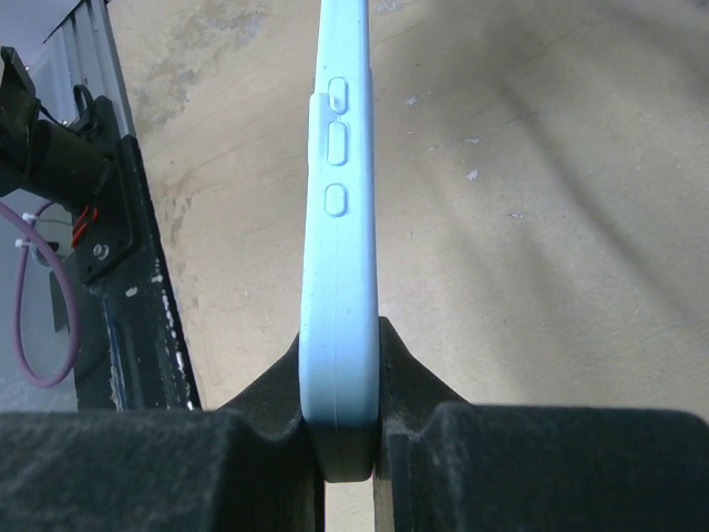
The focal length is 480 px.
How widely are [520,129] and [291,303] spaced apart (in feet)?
0.56

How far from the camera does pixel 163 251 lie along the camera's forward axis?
0.40 meters

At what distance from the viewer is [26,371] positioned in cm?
41.8

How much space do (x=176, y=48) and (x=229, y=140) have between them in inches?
6.04

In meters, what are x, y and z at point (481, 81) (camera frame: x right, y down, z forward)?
(0.076, -0.110, 0.288)

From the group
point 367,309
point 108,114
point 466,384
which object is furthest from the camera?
point 108,114

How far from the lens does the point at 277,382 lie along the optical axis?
91 millimetres

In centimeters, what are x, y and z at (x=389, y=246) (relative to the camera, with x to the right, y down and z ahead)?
(2.1, -1.1, 28.8)

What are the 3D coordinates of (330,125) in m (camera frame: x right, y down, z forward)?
(-0.005, -0.027, 0.094)

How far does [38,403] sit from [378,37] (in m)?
0.41

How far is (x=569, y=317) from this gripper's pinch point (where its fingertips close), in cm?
13.0

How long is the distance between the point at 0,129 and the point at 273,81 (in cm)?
19.6

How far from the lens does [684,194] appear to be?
219mm

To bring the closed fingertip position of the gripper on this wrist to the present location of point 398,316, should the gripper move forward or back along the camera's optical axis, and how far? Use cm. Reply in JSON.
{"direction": "forward", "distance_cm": 12.3}

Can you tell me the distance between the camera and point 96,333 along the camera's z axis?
0.39m

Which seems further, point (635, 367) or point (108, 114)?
point (108, 114)

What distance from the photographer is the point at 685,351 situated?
0.20m

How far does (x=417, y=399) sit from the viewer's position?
0.268 feet

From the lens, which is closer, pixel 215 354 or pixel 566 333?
pixel 566 333

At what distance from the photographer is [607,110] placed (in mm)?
246

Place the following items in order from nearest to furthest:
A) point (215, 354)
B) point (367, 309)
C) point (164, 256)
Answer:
point (367, 309) < point (215, 354) < point (164, 256)

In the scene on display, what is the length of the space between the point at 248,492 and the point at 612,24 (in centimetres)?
30.0

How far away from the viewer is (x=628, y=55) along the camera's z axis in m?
0.25

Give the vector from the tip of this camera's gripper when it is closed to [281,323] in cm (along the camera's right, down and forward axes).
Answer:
(-4.6, 1.9, 16.3)

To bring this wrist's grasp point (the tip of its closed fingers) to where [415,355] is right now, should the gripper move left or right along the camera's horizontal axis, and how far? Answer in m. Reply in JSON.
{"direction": "right", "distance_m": 0.034}

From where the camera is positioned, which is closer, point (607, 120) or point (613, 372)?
point (613, 372)

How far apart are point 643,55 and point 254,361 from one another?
0.925ft
